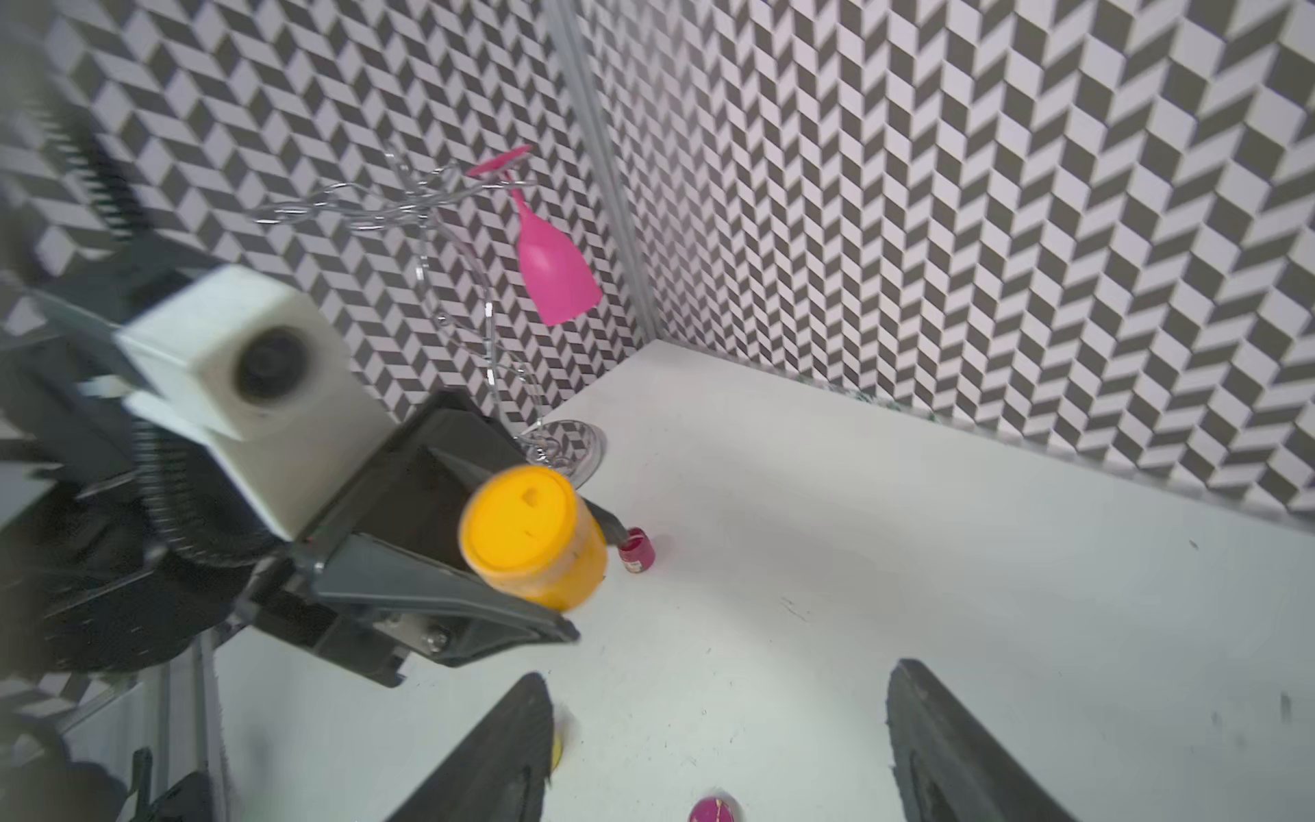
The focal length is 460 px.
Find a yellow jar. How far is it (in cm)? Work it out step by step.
Position in the image: (531, 535)
Edges: (482, 486), (590, 594)
Size in the image = √((590 − 482)² + (594 − 486)²) = 153 px
Physical size ≈ 4.5 cm
Depth = focal length × physical size ÷ size in the image = 460 × 4.5 ÷ 153 = 13.5 cm
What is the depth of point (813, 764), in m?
0.32
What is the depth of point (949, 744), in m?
0.07
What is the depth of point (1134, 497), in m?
0.44
